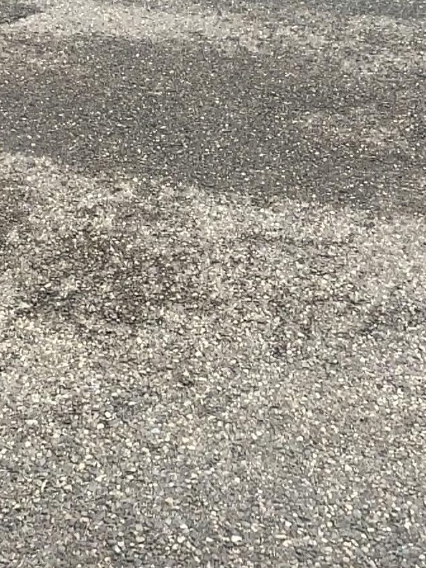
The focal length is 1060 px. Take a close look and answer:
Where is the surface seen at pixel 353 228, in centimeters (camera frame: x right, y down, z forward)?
(42, -16, 314)

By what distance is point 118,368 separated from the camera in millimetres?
2536

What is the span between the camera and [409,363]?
261 centimetres

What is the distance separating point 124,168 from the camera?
11.1 ft

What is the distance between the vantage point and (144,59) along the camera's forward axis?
4.18 m

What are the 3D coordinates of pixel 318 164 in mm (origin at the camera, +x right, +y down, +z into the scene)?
(349, -395, 3488)

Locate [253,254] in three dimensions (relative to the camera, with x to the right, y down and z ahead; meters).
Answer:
(0.12, -0.09, 3.00)

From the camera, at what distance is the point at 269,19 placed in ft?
15.2

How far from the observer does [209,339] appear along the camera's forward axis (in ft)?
8.71

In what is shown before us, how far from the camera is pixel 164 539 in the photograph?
2098mm

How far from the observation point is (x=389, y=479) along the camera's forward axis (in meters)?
2.27

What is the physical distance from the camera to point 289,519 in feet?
7.08
